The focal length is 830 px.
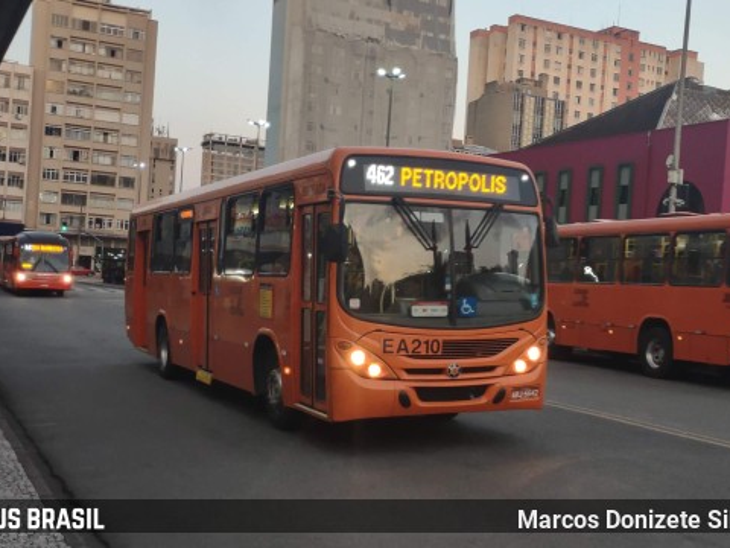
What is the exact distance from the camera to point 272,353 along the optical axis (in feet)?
31.0

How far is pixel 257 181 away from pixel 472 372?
372 centimetres

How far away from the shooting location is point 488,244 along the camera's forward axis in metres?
8.54

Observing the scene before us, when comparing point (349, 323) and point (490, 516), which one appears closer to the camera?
point (490, 516)

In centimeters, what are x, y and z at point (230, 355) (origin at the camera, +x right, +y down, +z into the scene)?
(-173, 105, 1069)

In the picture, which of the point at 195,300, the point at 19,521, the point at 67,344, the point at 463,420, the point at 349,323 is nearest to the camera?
the point at 19,521

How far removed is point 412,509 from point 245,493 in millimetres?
1395

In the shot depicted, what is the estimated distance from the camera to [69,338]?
19.8 metres

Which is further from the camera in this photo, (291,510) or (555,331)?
(555,331)

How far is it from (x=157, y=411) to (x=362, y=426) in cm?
274

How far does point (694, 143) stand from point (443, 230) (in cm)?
2901

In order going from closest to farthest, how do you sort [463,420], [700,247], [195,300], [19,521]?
[19,521]
[463,420]
[195,300]
[700,247]

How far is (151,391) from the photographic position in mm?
12147

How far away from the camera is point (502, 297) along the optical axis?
850 centimetres

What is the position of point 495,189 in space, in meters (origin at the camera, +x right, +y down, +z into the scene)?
(1.37, -0.89, 8.76)

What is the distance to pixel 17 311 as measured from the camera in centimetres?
2884

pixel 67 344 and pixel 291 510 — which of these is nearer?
pixel 291 510

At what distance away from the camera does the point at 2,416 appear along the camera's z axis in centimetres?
973

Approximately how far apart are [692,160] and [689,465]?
28.8 m

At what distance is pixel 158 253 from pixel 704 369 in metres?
11.8

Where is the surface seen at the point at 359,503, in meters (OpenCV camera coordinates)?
(-0.04, 1.77, 6.45)

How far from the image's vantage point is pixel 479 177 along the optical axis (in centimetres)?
868

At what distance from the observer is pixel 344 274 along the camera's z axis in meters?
8.04
